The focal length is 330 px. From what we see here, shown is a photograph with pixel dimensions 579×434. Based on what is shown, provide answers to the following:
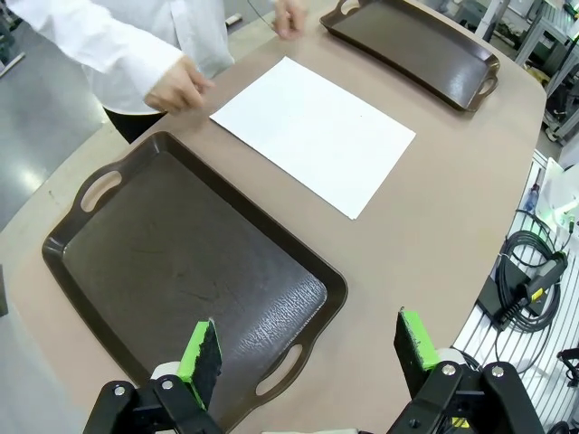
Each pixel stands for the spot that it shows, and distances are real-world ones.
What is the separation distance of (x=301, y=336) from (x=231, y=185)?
0.747 ft

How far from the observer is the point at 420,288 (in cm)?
44.2

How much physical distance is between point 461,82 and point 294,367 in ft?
2.15

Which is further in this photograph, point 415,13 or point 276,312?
point 415,13

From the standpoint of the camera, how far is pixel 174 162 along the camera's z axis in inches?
19.59

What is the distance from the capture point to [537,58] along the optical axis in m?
1.69

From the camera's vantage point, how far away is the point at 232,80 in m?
0.57

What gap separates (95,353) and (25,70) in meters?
2.72

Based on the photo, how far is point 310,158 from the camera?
513mm

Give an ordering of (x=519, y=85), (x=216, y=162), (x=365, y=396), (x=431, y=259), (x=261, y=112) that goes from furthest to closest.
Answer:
(x=519, y=85)
(x=261, y=112)
(x=216, y=162)
(x=431, y=259)
(x=365, y=396)

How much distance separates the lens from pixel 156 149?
49.9 cm

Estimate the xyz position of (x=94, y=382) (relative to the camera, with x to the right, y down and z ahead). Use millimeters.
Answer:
(-274, 231, 367)

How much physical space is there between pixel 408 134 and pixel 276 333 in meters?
0.40

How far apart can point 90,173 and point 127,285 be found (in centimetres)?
137.4

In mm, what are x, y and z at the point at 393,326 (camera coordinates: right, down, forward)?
(147, 148, 419)

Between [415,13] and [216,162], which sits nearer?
[216,162]

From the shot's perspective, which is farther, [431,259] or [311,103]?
[311,103]

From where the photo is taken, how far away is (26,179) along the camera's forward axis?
1.46 m

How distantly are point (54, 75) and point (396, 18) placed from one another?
2313mm

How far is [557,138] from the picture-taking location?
1600mm

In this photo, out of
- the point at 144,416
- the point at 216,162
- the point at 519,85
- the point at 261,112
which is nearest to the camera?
the point at 144,416

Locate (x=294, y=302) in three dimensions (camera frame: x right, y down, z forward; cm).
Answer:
(0.9, 11.0, 42.6)

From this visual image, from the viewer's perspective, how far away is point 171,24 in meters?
0.52
